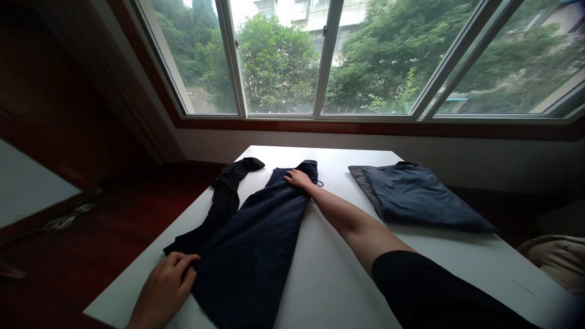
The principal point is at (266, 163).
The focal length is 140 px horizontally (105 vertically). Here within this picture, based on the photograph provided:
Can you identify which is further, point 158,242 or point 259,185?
point 259,185

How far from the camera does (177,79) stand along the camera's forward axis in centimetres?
145.8

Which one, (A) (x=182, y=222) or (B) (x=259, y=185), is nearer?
(A) (x=182, y=222)

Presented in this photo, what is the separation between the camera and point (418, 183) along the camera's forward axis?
0.528 m

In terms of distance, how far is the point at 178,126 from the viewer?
1.716m

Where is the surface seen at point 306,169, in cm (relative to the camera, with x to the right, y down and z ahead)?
(18.3, 3.4, 65.9)

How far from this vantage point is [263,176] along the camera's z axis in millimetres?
673

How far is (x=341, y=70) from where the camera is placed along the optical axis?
23.581 feet

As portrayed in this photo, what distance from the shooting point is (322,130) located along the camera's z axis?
1.487 metres

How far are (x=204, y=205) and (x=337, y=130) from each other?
148.1cm

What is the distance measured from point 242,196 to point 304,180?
25.5cm

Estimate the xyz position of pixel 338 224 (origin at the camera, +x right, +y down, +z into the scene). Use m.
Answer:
(0.170, 0.194, 0.341)

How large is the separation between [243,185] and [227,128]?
130.5cm

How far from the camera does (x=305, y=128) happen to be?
1499mm

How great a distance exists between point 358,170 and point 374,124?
0.942 meters

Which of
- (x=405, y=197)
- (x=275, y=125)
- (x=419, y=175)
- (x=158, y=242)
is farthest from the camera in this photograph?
(x=275, y=125)

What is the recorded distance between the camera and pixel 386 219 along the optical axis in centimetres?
41.9

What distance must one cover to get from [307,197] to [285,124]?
120.8 centimetres

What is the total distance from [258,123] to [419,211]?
1474 mm

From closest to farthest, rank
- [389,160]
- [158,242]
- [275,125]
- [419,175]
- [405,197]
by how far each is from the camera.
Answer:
[158,242] → [405,197] → [419,175] → [389,160] → [275,125]

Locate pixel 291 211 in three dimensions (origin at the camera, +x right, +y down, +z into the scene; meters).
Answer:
(0.077, 0.203, 0.451)

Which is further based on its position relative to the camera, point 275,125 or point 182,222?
point 275,125

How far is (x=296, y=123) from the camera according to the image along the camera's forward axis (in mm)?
1438
